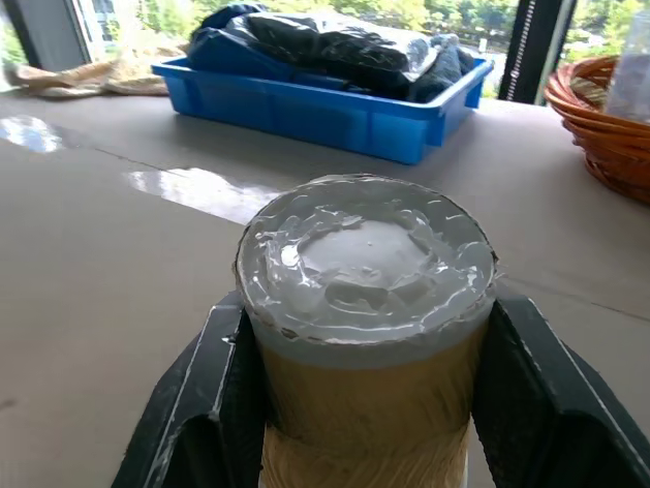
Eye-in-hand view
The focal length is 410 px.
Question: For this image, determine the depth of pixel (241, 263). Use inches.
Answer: 3.0 inches

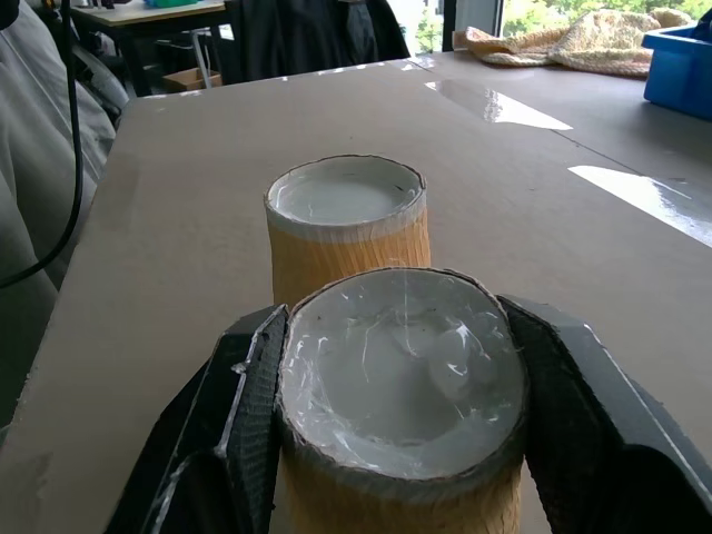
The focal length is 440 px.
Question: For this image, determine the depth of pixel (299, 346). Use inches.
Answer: 3.7 inches

